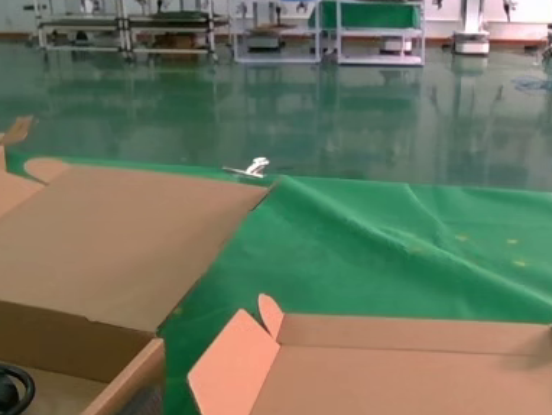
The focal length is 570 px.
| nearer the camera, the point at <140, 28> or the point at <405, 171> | the point at <405, 171> |
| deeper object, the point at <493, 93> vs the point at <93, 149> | the point at <493, 93> |
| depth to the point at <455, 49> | 16.6ft |
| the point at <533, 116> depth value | 11.3ft |
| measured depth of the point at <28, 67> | 16.8ft |
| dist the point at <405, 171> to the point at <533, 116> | 4.3ft |
